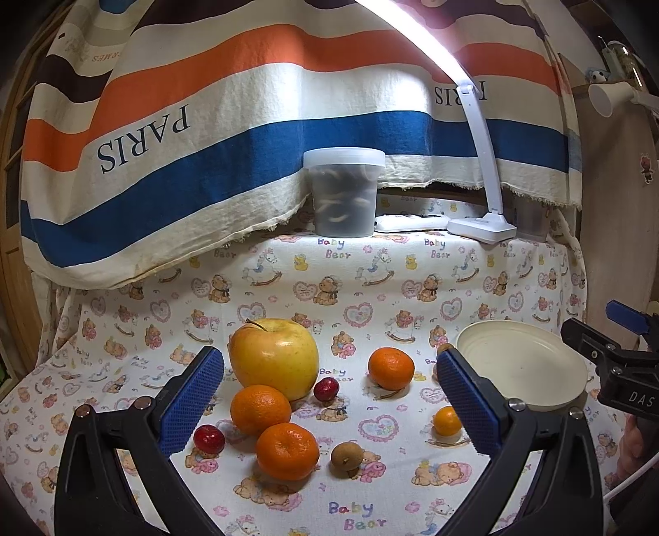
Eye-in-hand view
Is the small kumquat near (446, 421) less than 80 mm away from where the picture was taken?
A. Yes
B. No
B
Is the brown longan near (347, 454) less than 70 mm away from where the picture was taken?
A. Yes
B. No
B
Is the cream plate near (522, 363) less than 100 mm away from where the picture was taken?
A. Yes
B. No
B
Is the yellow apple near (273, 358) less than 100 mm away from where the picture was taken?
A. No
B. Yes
A
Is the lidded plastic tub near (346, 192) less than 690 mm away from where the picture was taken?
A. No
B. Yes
B
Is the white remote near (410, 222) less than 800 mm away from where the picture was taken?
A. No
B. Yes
B
